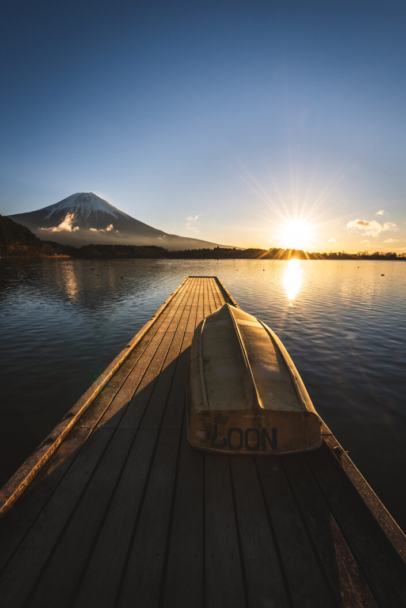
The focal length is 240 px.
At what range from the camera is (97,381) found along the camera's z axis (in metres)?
5.45

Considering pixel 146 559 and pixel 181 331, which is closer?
pixel 146 559

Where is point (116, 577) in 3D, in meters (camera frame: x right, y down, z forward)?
(-0.81, 2.56, 2.24)

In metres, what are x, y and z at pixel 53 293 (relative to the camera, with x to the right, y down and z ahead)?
(-14.82, -1.05, 23.80)

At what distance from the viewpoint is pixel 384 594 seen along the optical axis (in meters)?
2.18

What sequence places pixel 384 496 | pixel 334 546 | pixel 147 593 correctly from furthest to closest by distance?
pixel 384 496 → pixel 334 546 → pixel 147 593

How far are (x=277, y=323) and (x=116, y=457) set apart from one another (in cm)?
1293

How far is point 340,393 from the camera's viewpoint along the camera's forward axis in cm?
759

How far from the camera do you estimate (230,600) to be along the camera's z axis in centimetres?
212

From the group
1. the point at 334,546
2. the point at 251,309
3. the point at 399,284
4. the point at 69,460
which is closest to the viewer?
the point at 334,546

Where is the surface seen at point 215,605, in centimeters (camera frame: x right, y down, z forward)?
(11, 261, 208)

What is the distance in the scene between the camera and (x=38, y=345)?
10.9 metres

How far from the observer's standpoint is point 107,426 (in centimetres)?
425

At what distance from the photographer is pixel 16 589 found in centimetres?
214

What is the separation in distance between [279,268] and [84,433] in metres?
66.4

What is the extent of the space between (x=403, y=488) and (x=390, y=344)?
9.25 m

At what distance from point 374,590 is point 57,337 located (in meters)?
13.2

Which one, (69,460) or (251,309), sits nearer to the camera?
(69,460)

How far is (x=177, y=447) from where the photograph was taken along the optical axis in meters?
3.79

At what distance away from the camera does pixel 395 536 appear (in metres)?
2.55

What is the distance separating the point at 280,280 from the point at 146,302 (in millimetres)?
25063

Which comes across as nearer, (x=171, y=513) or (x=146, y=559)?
(x=146, y=559)

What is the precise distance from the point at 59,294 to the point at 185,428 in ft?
77.5
